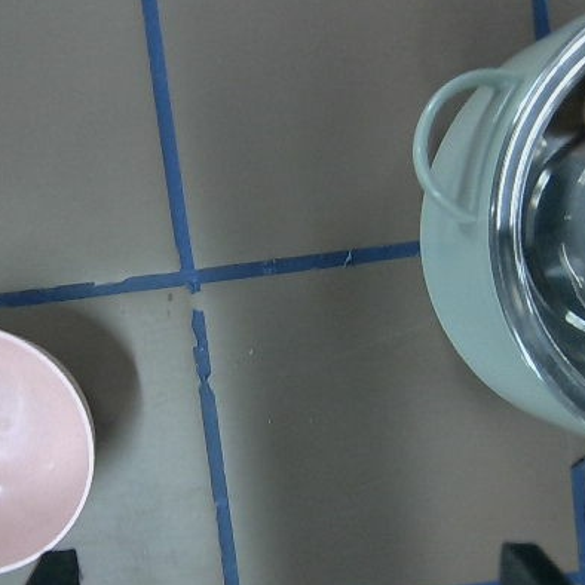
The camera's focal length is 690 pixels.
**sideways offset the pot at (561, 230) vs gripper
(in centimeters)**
18.8 centimeters to the right, more or less.

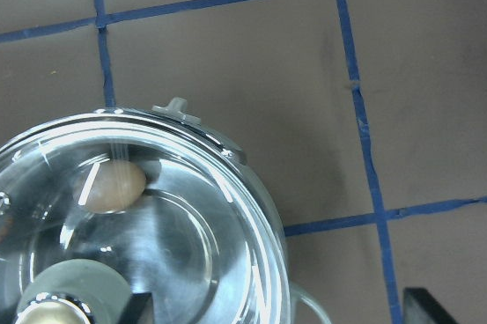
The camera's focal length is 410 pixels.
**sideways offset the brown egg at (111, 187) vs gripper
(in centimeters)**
12.1 centimeters to the left, more or less.

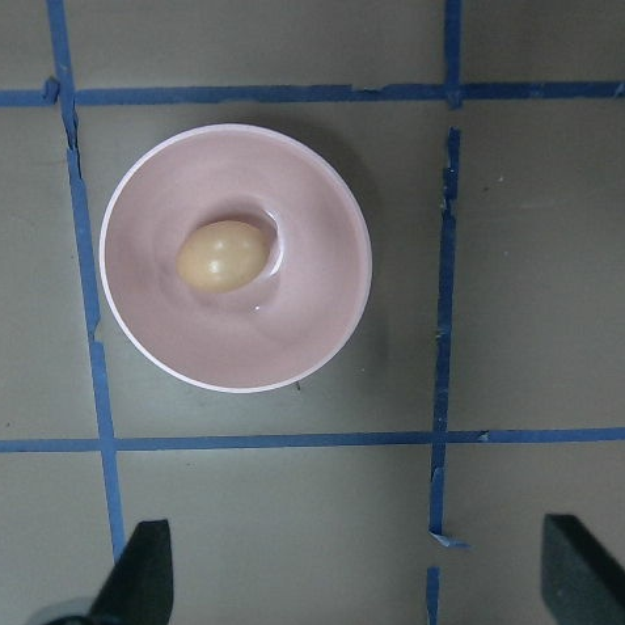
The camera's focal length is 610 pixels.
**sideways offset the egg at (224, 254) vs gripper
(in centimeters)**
5.8 centimeters to the left, more or less.

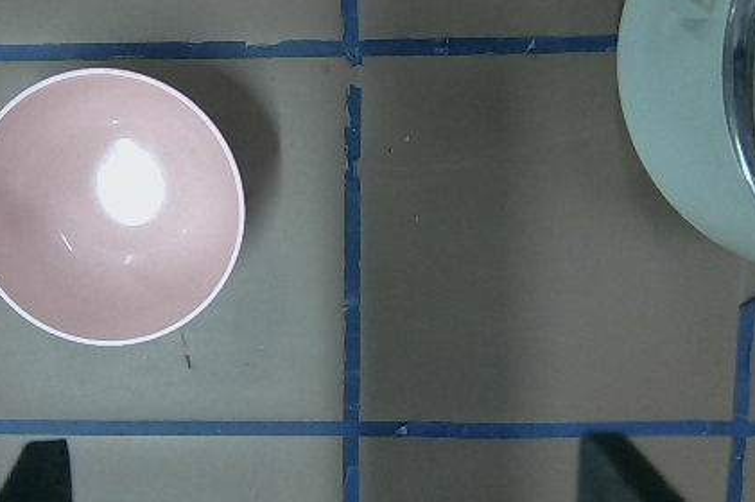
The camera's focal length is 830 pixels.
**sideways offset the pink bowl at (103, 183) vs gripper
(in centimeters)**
10.4 centimeters to the left, more or less.

